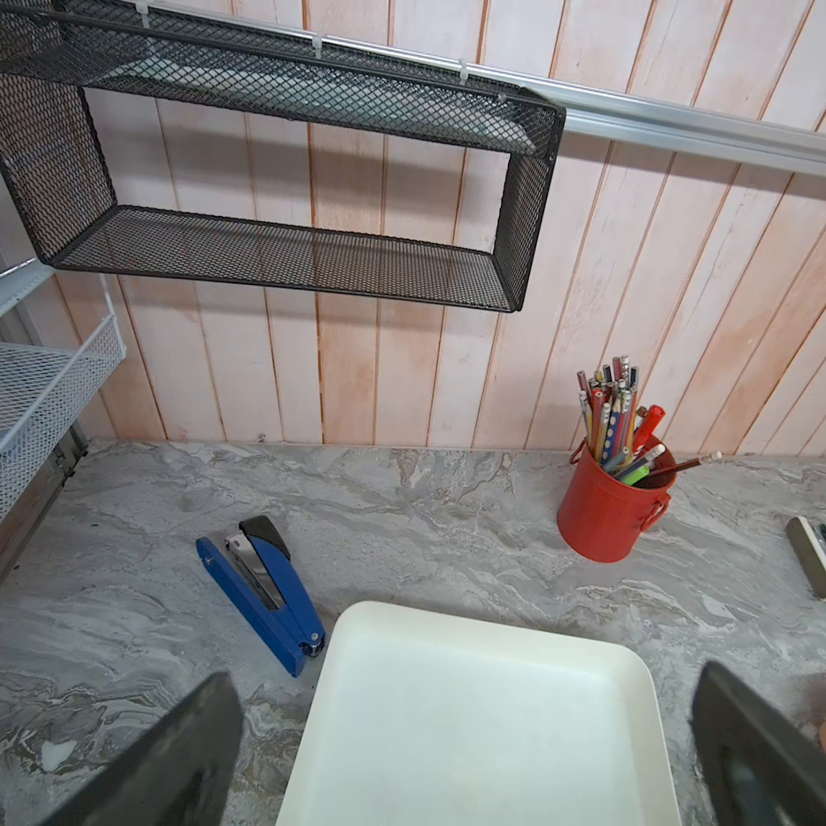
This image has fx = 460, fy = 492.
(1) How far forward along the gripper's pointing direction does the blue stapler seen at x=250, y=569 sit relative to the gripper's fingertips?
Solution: approx. 25.4 cm
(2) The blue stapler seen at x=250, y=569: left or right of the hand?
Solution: left
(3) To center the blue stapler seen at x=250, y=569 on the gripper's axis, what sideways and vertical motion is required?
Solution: 19.4 cm to the left, 21.1 cm down
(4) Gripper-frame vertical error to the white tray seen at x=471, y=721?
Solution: 28.0 cm down
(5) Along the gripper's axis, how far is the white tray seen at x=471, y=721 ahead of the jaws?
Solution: approx. 16.8 cm
